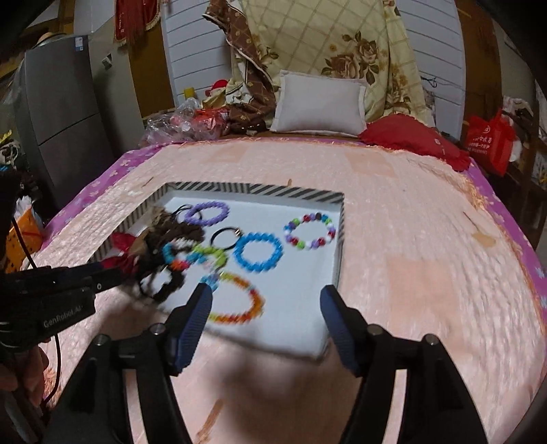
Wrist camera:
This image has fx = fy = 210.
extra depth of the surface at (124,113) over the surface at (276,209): 86.6 centimeters
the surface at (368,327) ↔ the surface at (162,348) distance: 8.3 centimeters
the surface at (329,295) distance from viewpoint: 10.3 centimeters
